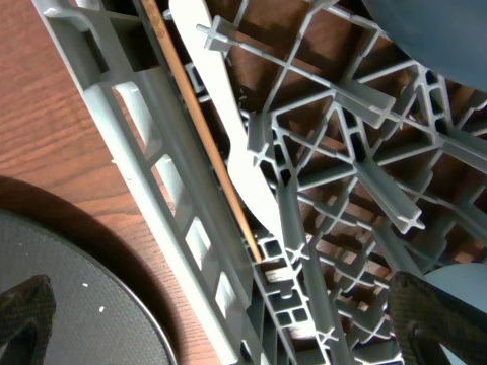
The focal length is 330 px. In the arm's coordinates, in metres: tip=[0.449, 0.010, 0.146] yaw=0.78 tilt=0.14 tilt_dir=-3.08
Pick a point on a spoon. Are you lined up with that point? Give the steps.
Spoon: at (246, 170)
Going straight down, the gripper lands at: (242, 170)
Error right in the picture ≈ 0.002 m
Error up in the picture ≈ -0.001 m
Picture right, in the arm's axes = (cos(yaw), sin(yaw)) = (cos(0.78), sin(0.78)) = (0.711, 0.703)
Picture up, in the arm's axes = (-sin(yaw), cos(yaw)) = (-0.703, 0.711)
Move = error right · picture right + error up · picture up = 0.002 · (0.711, 0.703) + (-0.001) · (-0.703, 0.711) = (0.002, 0.001) m
Target = tip + move = (0.449, 0.010) + (0.002, 0.001) = (0.451, 0.011) m
Length of the move = √(0.002² + 0.001²) = 0.002 m
Lined up (within 0.02 m)? 0.002 < 0.02, so yes
